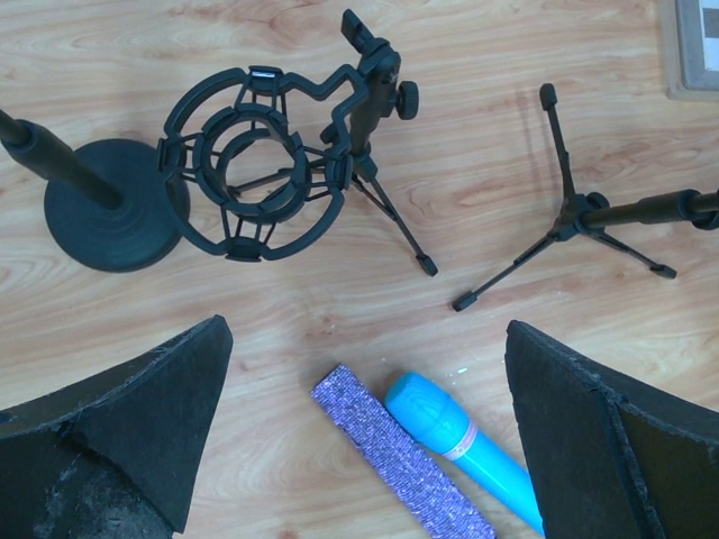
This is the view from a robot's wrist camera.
the spot at pixel (298,317) depth from viewpoint (inches): 16.2
the spot at pixel (409,418) depth from viewpoint (inches): 14.7
the spot at pixel (330,210) depth from viewpoint (inches): 9.4
the spot at pixel (378,144) depth from viewpoint (inches): 17.2
the spot at pixel (287,366) depth from viewpoint (inches): 16.0
the spot at pixel (303,190) depth from viewpoint (inches): 9.3
